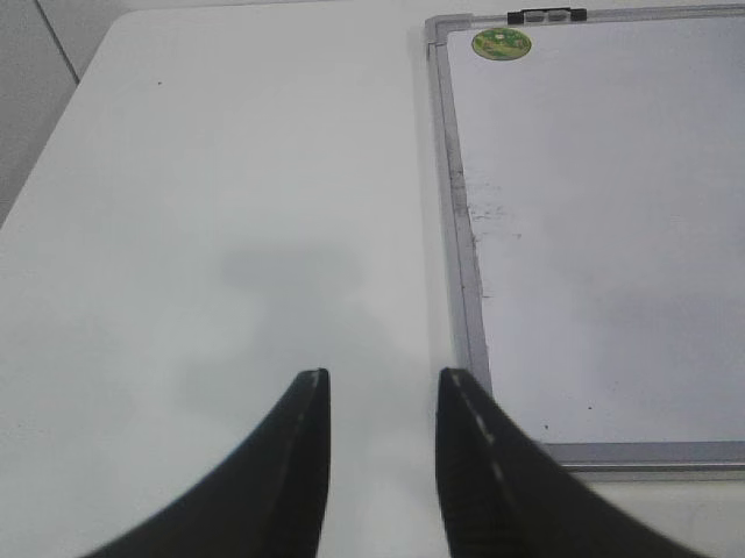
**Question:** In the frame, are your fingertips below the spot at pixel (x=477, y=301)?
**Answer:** yes

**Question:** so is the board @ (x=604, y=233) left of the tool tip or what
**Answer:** no

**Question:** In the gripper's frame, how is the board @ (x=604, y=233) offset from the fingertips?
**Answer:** right 6.2 inches, down 2.0 inches, forward 11.3 inches

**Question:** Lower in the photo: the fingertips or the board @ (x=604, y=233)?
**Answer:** the fingertips

